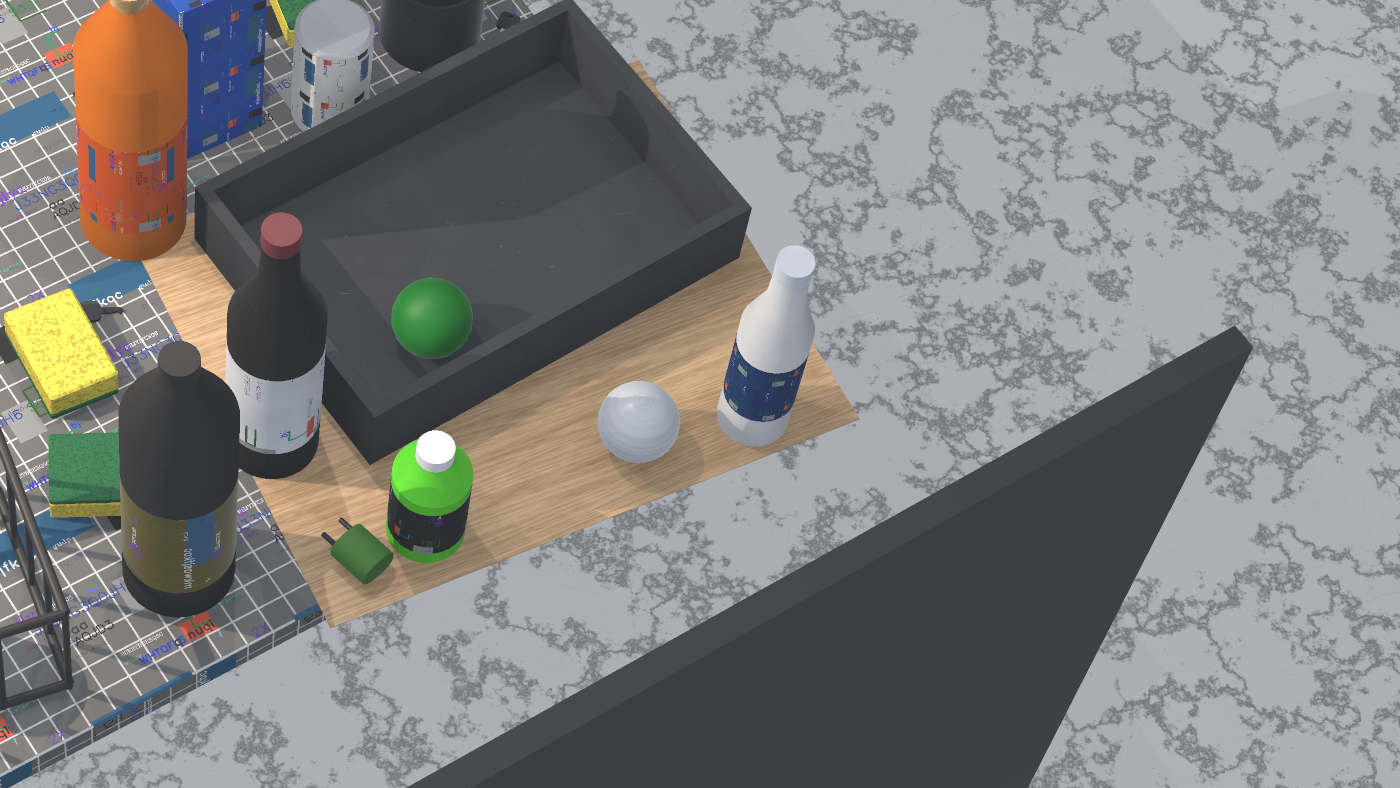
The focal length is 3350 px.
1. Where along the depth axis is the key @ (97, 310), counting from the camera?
2.74 meters
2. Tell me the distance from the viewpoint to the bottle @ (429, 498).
2.59 meters
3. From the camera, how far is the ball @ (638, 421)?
2.69 meters
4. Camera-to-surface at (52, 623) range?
2.57 meters
